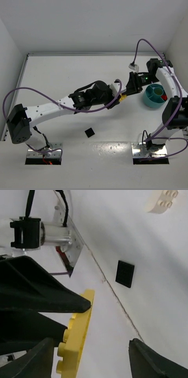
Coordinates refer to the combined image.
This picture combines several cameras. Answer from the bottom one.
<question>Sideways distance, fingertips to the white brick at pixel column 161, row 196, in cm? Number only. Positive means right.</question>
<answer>10.5</answer>
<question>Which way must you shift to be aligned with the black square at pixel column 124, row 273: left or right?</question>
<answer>right</answer>
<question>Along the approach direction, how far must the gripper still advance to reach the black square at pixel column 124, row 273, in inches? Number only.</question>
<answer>10.7</answer>
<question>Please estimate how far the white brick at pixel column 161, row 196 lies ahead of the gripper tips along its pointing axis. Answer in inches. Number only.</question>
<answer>10.1</answer>
